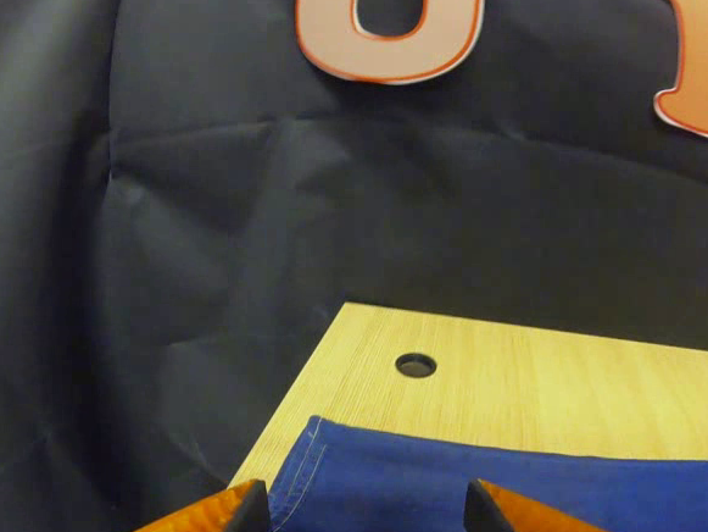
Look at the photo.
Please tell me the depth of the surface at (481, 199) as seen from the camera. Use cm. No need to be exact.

37 cm.

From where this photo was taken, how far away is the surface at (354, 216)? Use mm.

431 mm.

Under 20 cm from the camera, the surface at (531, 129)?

No.

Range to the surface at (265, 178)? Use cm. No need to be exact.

42 cm.

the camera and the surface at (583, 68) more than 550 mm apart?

No.

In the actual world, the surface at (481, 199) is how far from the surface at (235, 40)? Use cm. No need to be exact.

32 cm.

